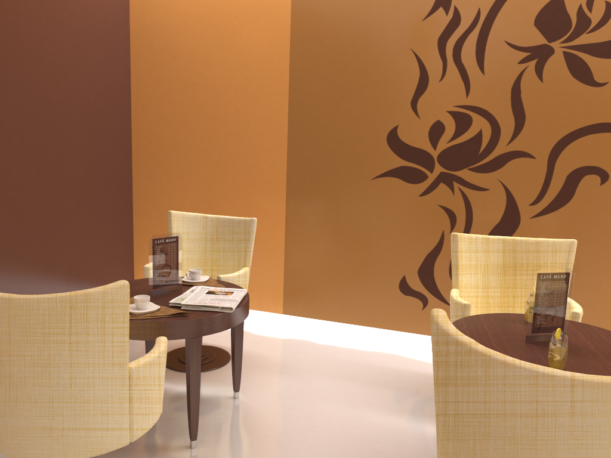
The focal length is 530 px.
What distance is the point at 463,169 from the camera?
3.84 m

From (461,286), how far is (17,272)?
9.90ft

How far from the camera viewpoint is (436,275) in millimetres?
4009

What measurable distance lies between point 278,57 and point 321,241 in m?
1.51

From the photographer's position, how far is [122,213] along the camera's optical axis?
4.75 meters

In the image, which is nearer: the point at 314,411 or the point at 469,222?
the point at 314,411

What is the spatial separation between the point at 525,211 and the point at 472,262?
0.71 meters

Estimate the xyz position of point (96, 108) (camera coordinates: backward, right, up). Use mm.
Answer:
(-4337, -1714, 985)

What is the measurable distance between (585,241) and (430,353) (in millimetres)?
1347

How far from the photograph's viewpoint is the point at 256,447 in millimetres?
2669

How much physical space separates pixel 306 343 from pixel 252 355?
1.54 feet

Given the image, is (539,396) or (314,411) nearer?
(539,396)

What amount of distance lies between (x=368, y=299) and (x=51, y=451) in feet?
8.95

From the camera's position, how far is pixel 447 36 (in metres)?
3.76

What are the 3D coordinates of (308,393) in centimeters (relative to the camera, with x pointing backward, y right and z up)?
(-328, 2, -102)

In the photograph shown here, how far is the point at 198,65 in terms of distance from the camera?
4459 millimetres

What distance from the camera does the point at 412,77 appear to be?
3878 millimetres

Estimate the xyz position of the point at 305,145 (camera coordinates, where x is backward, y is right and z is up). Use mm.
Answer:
(-4229, 2, 665)

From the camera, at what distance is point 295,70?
4175 mm

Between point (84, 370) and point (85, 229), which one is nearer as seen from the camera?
point (84, 370)

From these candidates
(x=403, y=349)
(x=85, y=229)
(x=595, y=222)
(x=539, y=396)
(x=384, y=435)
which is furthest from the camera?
(x=85, y=229)

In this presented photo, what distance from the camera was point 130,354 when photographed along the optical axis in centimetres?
379

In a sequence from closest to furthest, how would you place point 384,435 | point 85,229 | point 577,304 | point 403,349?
point 384,435, point 577,304, point 403,349, point 85,229
